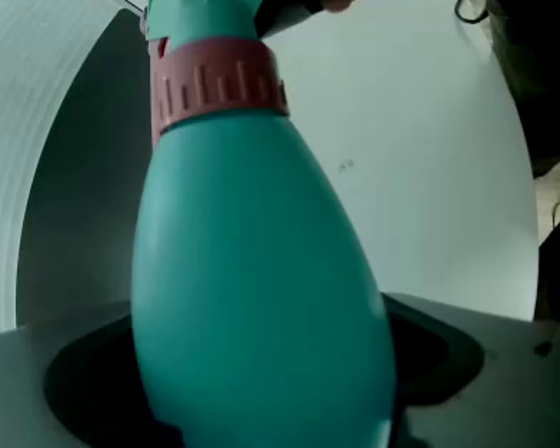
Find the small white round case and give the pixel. I can't answer that: there isn't a small white round case in the photo.
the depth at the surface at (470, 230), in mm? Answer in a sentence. The scene depth at the surface at (470, 230) is 162 millimeters.
